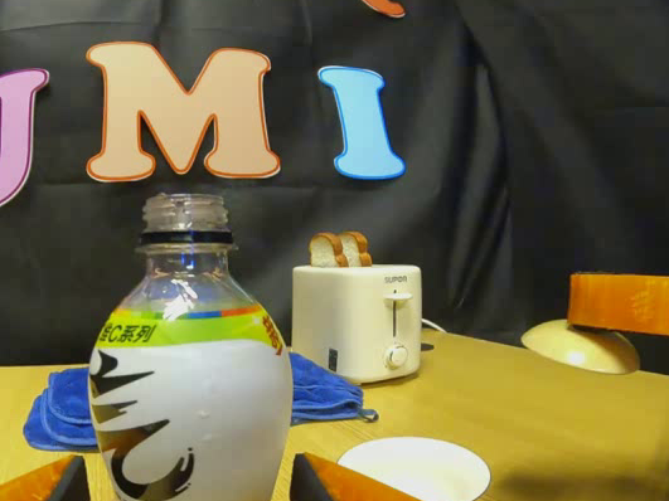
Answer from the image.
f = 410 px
<question>Of pixel [290, 116] and pixel [47, 285], which has the smaller depth?</question>
<answer>Pixel [47, 285].</answer>
<question>Is pixel [499, 77] in front of pixel [388, 389], as seen from the camera?</question>
<answer>Nope.</answer>
<question>So how far is pixel [290, 170] from pixel [499, 77]?</question>
<answer>~0.682 m.</answer>
<question>Say the depth of pixel [290, 170].</question>
<answer>~0.701 m.</answer>
